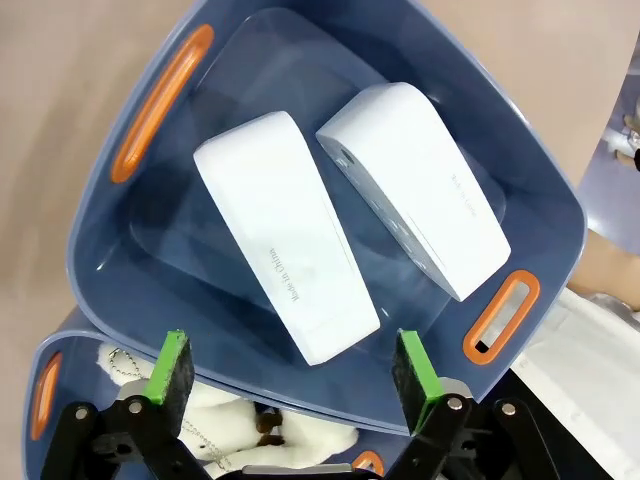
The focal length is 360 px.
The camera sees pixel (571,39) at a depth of 0.209 m.
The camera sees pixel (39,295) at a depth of 0.266 m.
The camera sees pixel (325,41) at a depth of 0.215 m.
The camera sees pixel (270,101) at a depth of 0.227 m.
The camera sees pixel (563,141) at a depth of 0.235 m.
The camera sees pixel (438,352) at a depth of 0.285 m.
